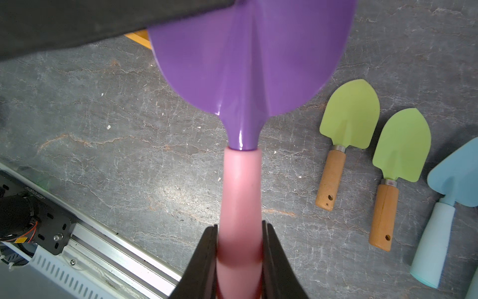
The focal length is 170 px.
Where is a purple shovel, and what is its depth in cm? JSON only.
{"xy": [246, 59], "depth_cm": 7.1}
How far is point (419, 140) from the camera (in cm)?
24.6
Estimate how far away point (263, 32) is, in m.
0.067
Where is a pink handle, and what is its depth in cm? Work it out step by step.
Location: (239, 242)
Endpoints: (219, 222), (261, 225)
Size in the image = √((261 − 219)² + (225 − 222)²) = 42 px
Physical size ≈ 2.0 cm
Distance from the camera = focal length × physical size / size in the image = 170 × 2.0 / 42 = 8.1 cm
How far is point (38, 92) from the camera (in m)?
0.330
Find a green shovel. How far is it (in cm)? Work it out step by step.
Location: (352, 110)
Endpoints: (319, 206), (363, 80)
Size in the image = √((363 − 319)² + (206 − 80)²) = 133 px
Physical size ≈ 19.3 cm
Distance from the camera = focal length × physical size / size in the image = 170 × 19.3 / 133 = 24.7 cm
